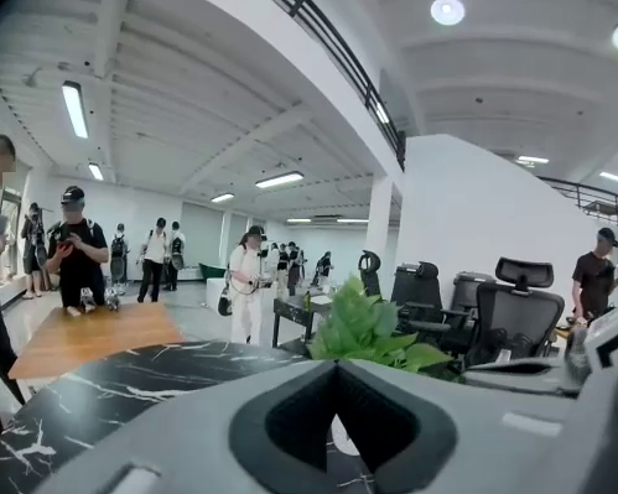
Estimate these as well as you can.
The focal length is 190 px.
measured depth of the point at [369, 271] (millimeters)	1264
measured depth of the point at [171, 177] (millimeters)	4144
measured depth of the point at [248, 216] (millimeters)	5348
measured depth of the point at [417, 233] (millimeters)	3184
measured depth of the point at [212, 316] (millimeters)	3279
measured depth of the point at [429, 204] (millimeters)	3102
